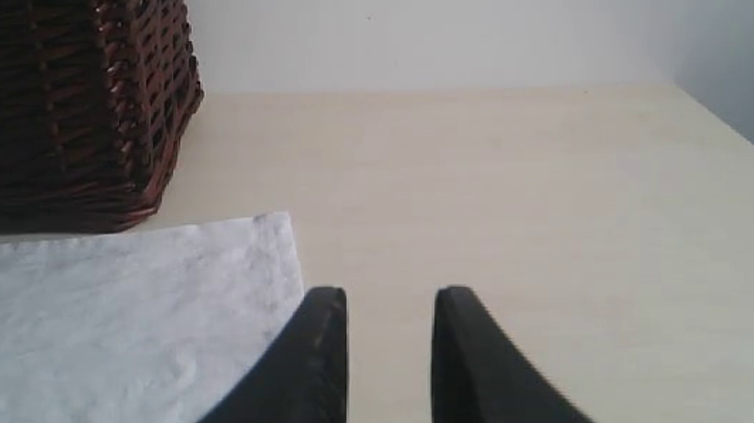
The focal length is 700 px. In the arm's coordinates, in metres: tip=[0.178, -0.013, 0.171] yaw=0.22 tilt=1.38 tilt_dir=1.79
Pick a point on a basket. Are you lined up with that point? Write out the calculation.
Basket: at (68, 92)
Where the gripper would land if lowered straight down: below the picture
Offset right in the picture ≈ -0.187 m
Offset up in the picture ≈ 0.296 m
Picture right, in the arm's axes = (cos(yaw), sin(yaw)) = (cos(0.22), sin(0.22)) = (0.976, 0.218)
Picture up, in the arm's axes = (-sin(yaw), cos(yaw)) = (-0.218, 0.976)
Move = offset right × picture right + offset up × picture up = -0.187 × (0.976, 0.218) + 0.296 × (-0.218, 0.976) = (-0.247, 0.248) m
Goal = tip + move = (0.178, -0.013) + (-0.247, 0.248) = (-0.069, 0.235) m
Distance to move = √((-0.247)² + 0.248²) = 0.350 m
Lined up (within 0.02 m)? 0.350 ≥ 0.02, so no
